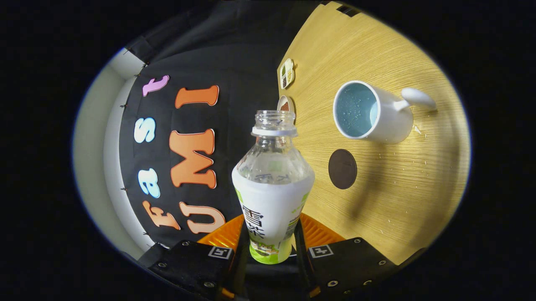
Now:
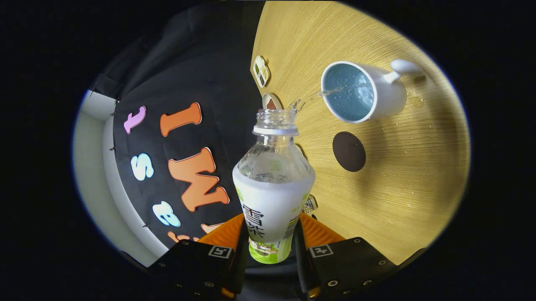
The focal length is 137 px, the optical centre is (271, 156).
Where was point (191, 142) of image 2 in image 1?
[199, 120]
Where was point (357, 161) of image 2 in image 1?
[347, 180]
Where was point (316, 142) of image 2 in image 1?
[315, 153]
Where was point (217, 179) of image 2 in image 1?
[211, 161]
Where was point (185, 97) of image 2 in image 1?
[209, 78]
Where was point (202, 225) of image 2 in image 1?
[181, 203]
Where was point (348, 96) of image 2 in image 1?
[356, 115]
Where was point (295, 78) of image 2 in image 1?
[316, 88]
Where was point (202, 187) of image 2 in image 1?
[194, 166]
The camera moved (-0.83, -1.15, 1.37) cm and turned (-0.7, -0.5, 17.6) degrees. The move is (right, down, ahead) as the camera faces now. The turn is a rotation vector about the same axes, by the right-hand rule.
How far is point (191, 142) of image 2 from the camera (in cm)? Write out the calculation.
Same point in image 1: (199, 120)
Lens distortion: too large to triangulate
Depth by eye ≈ 68.5 cm
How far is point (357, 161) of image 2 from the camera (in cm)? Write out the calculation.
Same point in image 1: (347, 180)
Lens distortion: too large to triangulate
Depth by eye ≈ 28.6 cm
